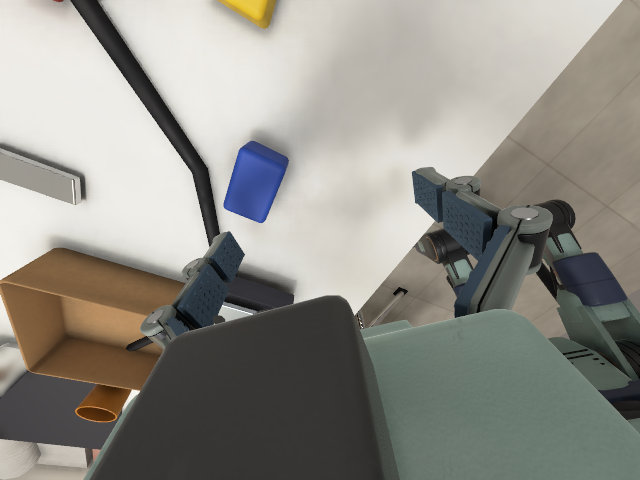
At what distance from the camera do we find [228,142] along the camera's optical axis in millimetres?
211

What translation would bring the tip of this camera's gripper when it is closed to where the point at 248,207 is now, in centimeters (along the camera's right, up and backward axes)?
(-6.4, 1.1, -3.2)

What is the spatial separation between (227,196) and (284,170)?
0.056 m

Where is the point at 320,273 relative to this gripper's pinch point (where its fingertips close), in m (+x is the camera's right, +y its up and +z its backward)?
(0.000, -0.062, -0.128)

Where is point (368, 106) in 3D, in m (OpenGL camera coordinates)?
(0.042, 0.117, -0.199)

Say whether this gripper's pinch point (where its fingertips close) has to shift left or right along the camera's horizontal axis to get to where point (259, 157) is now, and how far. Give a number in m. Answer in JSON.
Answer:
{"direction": "left", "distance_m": 0.049}

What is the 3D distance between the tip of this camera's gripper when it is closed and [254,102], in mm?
117

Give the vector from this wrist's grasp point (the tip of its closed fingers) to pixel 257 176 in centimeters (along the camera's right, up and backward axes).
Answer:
(-5.2, 3.5, -1.7)

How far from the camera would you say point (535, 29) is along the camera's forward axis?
6.86 inches

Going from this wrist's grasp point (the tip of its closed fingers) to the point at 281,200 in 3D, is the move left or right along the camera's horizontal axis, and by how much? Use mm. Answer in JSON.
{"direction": "left", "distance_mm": 42}

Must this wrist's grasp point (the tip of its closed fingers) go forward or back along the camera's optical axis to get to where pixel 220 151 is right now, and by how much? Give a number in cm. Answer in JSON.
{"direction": "forward", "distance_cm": 4.4}

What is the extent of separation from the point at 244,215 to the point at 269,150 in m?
0.063

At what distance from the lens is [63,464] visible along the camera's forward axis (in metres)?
1.055

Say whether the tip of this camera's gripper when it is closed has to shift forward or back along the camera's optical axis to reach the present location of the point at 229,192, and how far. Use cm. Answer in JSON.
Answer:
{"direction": "forward", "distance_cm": 2.5}

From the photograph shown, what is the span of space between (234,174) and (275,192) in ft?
0.118

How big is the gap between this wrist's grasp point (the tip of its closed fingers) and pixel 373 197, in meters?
0.097

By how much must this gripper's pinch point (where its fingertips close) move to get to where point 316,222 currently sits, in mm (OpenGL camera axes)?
(-4, 2, -87)

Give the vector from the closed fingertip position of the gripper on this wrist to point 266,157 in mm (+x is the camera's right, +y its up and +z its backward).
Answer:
(-44, 49, -13)

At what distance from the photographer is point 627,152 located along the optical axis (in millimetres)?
972

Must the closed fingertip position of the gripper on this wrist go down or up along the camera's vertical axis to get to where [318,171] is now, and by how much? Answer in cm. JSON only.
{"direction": "up", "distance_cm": 5.1}
